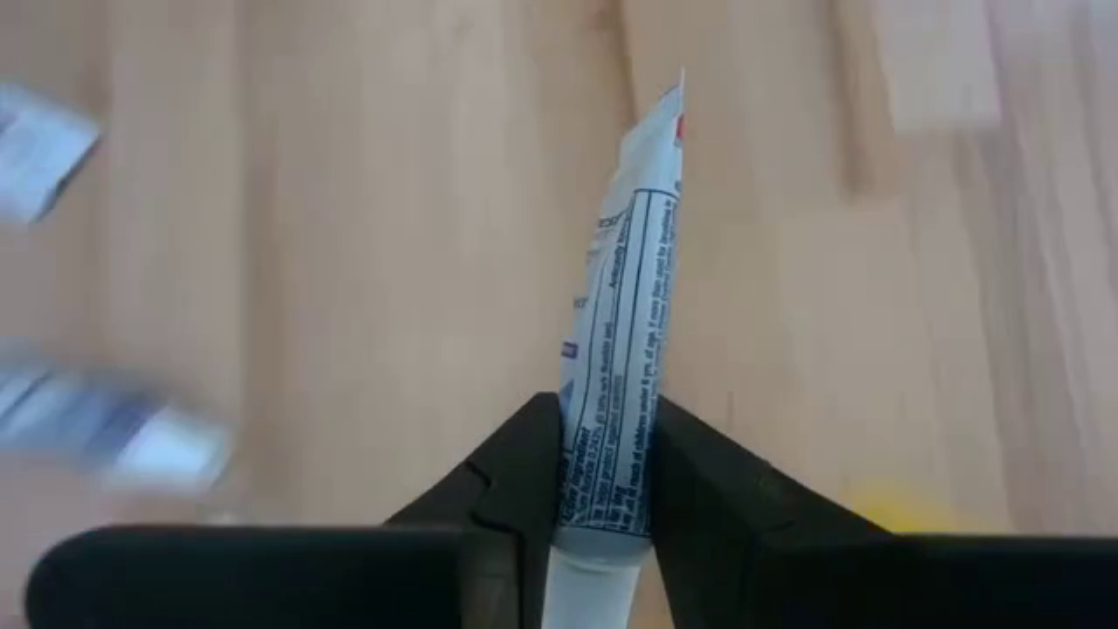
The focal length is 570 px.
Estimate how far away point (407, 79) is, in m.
0.199
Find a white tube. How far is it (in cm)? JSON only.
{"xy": [612, 350], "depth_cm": 9.6}
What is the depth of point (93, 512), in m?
0.179
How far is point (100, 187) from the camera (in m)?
0.192
